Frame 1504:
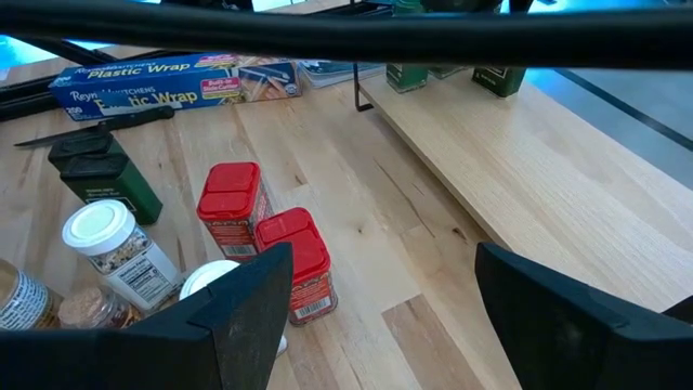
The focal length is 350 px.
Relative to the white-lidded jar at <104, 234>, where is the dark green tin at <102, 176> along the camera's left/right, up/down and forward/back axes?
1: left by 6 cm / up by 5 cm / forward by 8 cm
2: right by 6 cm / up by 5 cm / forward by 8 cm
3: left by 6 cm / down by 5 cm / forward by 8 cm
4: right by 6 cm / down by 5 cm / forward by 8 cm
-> 1
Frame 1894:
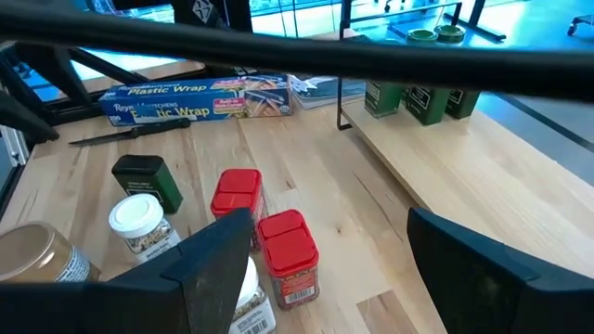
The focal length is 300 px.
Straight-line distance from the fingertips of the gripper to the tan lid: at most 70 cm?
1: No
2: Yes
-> 2
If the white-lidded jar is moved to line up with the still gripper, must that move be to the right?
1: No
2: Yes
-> 2
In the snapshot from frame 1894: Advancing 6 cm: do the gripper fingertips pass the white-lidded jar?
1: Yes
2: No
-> 2
